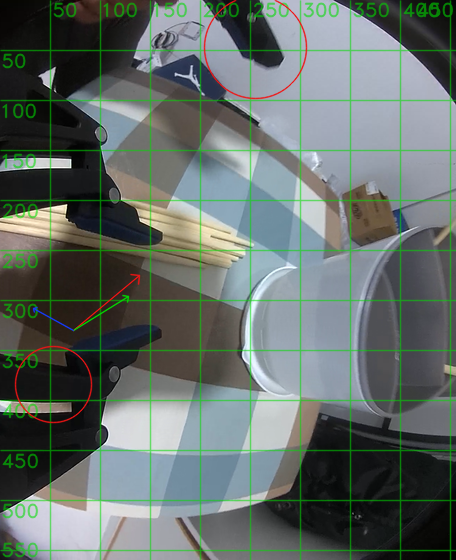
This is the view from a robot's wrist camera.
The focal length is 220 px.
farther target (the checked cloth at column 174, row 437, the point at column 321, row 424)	The point at column 321, row 424
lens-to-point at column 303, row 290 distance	118 millimetres
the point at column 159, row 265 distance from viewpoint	140 millimetres
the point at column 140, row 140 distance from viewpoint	143 millimetres
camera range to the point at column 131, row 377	120 millimetres
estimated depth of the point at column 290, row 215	213 millimetres
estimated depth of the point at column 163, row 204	147 millimetres
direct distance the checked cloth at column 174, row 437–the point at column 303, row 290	133 millimetres
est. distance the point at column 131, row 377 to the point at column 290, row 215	212 millimetres
